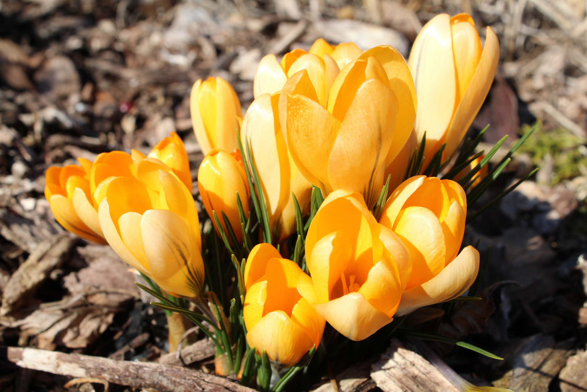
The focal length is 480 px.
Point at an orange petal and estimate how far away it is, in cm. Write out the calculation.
Pixel: (474, 93)
Edge pixels: (448, 155), (496, 36)
Size in the image = √((496 − 448)² + (155 − 36)²) = 128 px
True size ≈ 3.6 cm
Distance from the camera = focal length × true size / size in the image = 480 × 3.6 / 128 = 13.5 cm
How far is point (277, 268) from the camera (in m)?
0.12
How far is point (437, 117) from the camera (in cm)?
13.8
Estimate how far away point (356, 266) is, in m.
0.12
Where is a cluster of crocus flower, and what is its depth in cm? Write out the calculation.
Pixel: (295, 162)
Edge pixels: (70, 229), (478, 109)
Size in the image = √((478 − 70)² + (229 − 109)²) = 425 px
True size ≈ 10.9 cm
Distance from the camera = focal length × true size / size in the image = 480 × 10.9 / 425 = 12.3 cm
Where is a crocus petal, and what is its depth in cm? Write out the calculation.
Pixel: (430, 83)
Edge pixels: (429, 158), (436, 16)
Size in the image = √((436 − 429)² + (158 − 16)²) = 142 px
True size ≈ 4.0 cm
Distance from the camera = focal length × true size / size in the image = 480 × 4.0 / 142 = 13.5 cm
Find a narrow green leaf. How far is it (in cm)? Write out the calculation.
Pixel: (446, 340)
Edge pixels: (397, 331), (502, 358)
Size in the image = √((502 − 397)² + (358 − 331)²) = 108 px
True size ≈ 3.2 cm
Distance from the camera = focal length × true size / size in the image = 480 × 3.2 / 108 = 14.2 cm
